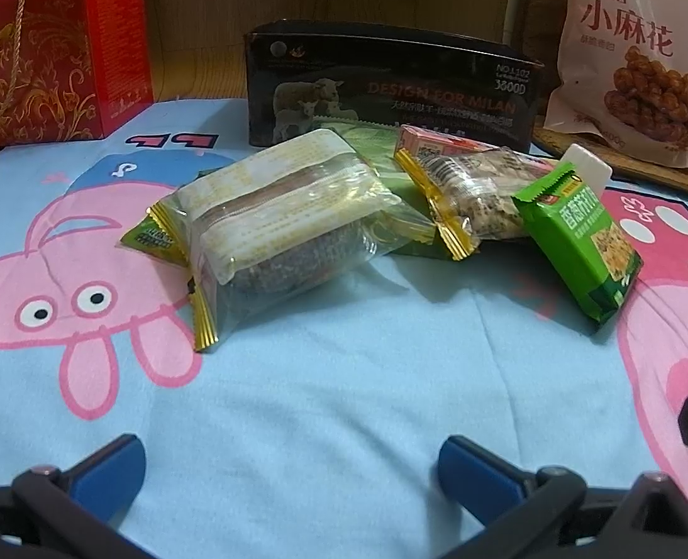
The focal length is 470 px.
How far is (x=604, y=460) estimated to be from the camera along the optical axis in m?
0.146

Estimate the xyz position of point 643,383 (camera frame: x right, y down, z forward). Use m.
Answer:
(0.136, 0.042, 0.175)

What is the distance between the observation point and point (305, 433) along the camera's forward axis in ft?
0.489

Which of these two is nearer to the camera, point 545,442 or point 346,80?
point 545,442

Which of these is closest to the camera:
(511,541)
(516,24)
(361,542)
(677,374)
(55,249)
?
(511,541)

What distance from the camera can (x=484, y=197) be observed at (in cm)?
20.9

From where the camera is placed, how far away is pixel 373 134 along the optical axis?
0.297m

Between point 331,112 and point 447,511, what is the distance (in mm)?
262

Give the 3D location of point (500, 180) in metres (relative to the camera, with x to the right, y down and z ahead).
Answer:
(0.077, -0.049, 0.218)

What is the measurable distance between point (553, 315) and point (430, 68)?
0.591 feet

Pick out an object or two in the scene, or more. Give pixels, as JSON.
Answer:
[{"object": "clear cake pack", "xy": [282, 232]}]

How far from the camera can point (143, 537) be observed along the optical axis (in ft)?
0.375

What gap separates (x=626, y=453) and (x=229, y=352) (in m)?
0.162

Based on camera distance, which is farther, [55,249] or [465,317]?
[55,249]

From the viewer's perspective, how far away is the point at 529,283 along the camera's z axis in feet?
0.724

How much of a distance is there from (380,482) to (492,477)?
1.73 inches

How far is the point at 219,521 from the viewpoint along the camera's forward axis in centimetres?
12.2

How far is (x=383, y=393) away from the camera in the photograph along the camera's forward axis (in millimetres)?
164
